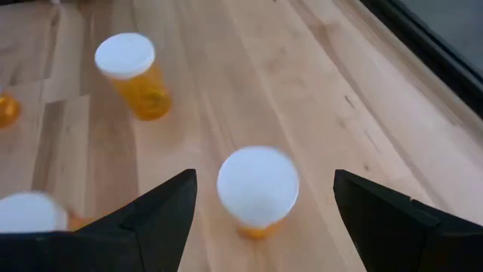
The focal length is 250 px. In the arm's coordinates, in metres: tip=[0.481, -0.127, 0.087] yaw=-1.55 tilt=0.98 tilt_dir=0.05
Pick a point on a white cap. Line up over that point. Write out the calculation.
White cap: pixel (257, 185)
Where the gripper would land: (268, 197)
Offset right in the picture ≈ -0.006 m
Offset up in the picture ≈ 0.007 m
Picture right, in the arm's axes = (cos(yaw), sin(yaw)) = (cos(-1.55), sin(-1.55)) = (0.021, -1.000)
Picture up, in the arm's axes = (-sin(yaw), cos(yaw)) = (1.000, 0.021)
Move = offset right * picture right + offset up * picture up = -0.006 * (0.021, -1.000) + 0.007 * (1.000, 0.021) = (0.007, 0.006) m
Goal = tip + move = (0.481, -0.127) + (0.007, 0.006) = (0.488, -0.121) m
Distance to move = sqrt(0.007^2 + 0.006^2) = 0.009 m
Lined up already (within 0.02 m)? 0.009 < 0.02, so yes
